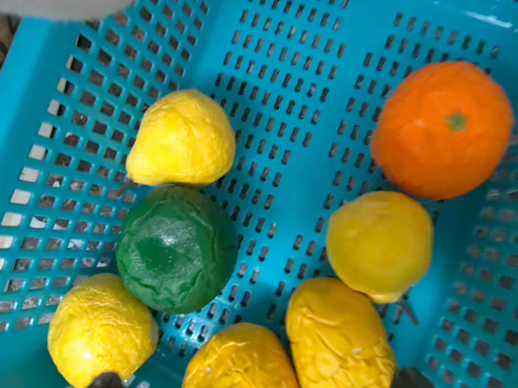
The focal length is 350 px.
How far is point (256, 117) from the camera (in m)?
0.24
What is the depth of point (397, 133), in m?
0.18
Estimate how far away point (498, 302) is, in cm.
17.8
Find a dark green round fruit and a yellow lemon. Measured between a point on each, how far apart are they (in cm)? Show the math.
Dark green round fruit: pixel (177, 251), depth ≈ 18.2 cm
Yellow lemon: pixel (184, 147), depth ≈ 19.3 cm
Difference in the image plane ≈ 5.2 cm
Depth difference = 19.3 - 18.2 = 1.1 cm
Total distance = sqrt(difference in the image plane^2 + depth difference^2) = sqrt(5.2^2 + 1.1^2) = 5.3 cm
